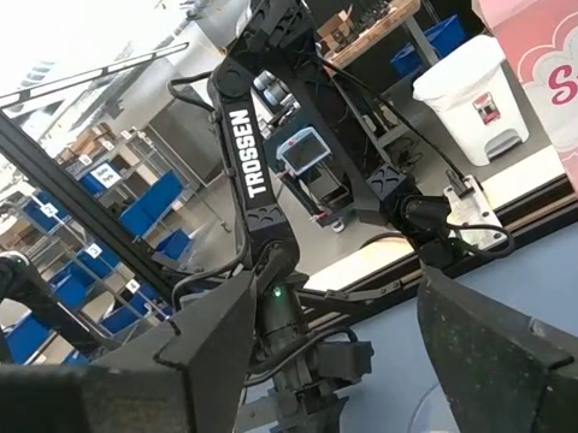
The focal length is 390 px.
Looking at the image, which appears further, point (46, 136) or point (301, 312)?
point (46, 136)

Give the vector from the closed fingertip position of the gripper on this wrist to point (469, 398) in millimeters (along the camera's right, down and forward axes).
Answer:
(24, 18, -31)

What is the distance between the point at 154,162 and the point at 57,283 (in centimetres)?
188.5

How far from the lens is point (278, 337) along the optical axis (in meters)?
0.41

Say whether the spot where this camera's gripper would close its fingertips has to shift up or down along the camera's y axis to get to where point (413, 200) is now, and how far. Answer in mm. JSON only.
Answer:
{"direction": "up", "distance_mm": 39}

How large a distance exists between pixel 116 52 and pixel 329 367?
5216 millimetres

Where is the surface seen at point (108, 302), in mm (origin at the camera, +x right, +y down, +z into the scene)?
(-1667, 799, 3607)

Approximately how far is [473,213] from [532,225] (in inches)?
3.48

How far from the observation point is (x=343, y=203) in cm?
281.0

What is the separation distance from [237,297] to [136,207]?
4219 mm

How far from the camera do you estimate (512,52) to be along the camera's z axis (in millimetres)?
256

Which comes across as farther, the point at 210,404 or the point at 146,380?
the point at 210,404

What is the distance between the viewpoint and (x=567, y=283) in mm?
389

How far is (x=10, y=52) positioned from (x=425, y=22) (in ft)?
12.82

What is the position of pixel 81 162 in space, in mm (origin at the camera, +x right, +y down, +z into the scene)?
(-1996, -514, 3748)

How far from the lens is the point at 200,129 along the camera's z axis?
5.26 metres

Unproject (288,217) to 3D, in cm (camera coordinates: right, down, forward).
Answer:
(-0.3, 0.7, 378.7)

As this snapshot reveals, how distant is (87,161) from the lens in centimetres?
379.5

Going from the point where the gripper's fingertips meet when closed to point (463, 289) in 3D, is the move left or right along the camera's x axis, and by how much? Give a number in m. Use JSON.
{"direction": "right", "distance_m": 0.027}

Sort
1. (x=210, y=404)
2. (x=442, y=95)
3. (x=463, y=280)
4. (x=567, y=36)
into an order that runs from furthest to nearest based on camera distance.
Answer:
(x=442, y=95) → (x=463, y=280) → (x=567, y=36) → (x=210, y=404)

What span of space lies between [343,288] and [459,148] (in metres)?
2.24

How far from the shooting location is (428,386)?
1.336 ft

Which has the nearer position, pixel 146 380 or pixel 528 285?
pixel 146 380

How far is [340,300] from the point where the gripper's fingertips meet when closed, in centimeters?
46.2

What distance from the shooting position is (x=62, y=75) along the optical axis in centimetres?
419.4

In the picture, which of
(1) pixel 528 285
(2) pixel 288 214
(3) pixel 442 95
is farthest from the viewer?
(2) pixel 288 214

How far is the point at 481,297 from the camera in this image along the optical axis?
8.3cm
